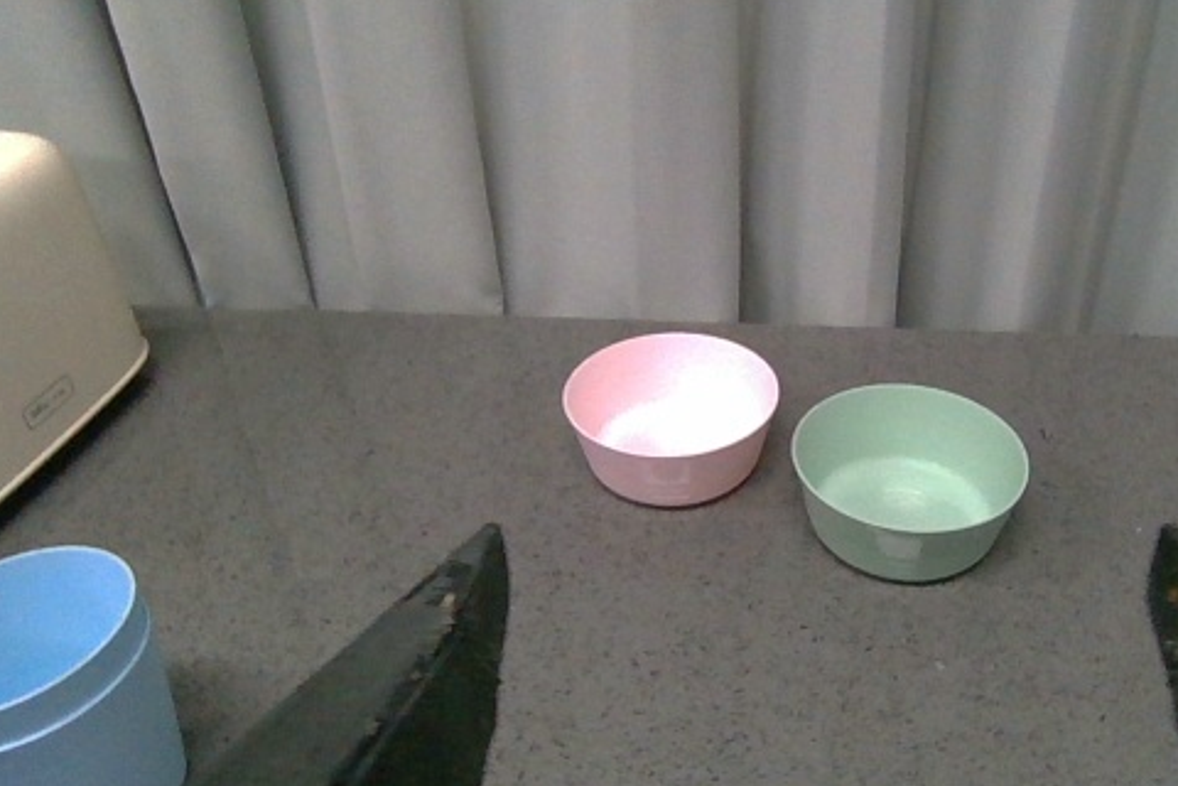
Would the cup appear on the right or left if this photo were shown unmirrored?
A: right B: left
B: left
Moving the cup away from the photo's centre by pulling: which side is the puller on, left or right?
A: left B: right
A: left
